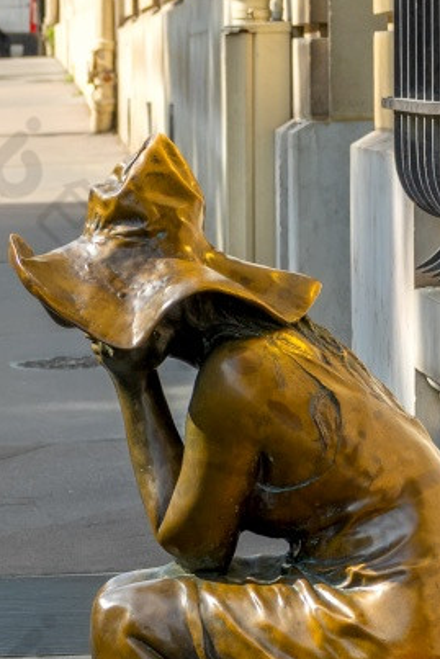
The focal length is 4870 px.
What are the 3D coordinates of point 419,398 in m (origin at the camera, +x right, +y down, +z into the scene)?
(0.61, 0.21, 14.97)

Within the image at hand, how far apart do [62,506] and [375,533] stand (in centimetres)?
971

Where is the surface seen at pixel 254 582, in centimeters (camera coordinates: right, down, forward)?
(6, 46, 885)

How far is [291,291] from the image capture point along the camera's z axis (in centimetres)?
888

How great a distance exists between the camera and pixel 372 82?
2275cm

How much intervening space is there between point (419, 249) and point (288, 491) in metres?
6.27

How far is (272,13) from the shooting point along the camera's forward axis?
86.6ft

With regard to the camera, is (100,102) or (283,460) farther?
(100,102)

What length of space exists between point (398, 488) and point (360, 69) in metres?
13.6

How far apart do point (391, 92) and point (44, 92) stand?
63.5 metres

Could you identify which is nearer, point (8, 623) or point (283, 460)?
point (283, 460)

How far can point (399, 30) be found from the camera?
47.6 feet

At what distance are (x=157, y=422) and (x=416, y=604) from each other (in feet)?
2.25

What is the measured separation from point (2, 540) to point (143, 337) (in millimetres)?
8803

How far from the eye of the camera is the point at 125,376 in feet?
29.2

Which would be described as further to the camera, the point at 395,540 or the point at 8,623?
the point at 8,623

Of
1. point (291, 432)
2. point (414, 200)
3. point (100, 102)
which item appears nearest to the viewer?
point (291, 432)

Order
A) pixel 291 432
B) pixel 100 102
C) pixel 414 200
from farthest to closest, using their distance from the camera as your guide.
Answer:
1. pixel 100 102
2. pixel 414 200
3. pixel 291 432

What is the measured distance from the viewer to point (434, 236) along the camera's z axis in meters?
15.0

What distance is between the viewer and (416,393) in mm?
15026

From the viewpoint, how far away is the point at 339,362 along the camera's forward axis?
8978mm

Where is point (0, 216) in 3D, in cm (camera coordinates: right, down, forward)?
(-186, -96, 4161)

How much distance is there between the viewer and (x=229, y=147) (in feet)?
89.3
